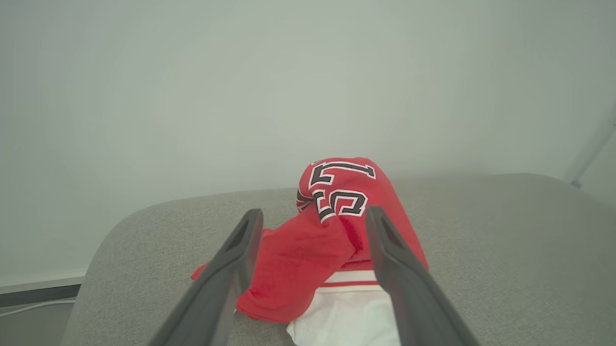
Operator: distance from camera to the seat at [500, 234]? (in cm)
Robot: ~34.0cm
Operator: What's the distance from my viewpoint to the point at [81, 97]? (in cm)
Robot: ~39.7cm
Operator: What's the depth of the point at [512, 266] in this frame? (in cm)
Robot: ~28.9cm
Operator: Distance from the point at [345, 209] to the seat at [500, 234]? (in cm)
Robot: ~28.5cm
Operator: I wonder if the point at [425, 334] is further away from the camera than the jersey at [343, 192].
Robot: No
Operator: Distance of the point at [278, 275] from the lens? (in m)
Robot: ~0.190m
